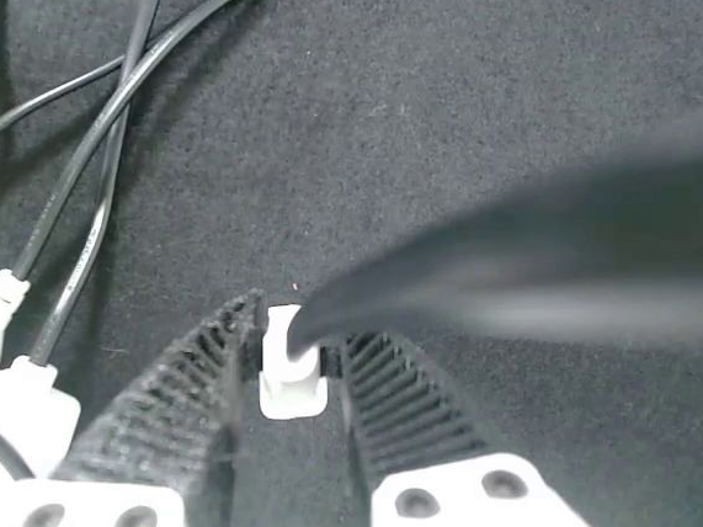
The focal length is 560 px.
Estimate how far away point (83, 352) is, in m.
0.168
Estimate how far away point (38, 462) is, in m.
0.141
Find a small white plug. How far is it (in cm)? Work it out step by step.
Position in the image: (289, 378)
Opposite edges: (262, 362), (319, 362)
Size in pixels = 319 - 262 = 57 px
Real size ~ 1.2 cm
Distance = focal length * real size / size in pixels = 560 * 1.2 / 57 = 11.8 cm
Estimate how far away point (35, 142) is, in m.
0.174
